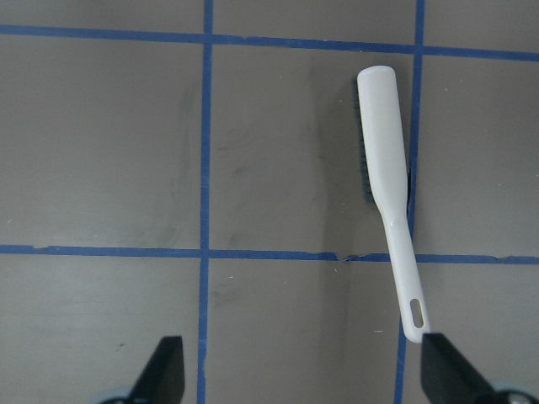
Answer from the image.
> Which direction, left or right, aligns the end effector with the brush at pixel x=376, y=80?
Right
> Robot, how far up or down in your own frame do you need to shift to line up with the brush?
15.8 centimetres up
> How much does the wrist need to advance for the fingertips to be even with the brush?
24.1 centimetres
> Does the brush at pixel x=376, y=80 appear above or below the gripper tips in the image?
Above
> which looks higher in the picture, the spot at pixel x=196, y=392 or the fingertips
The fingertips
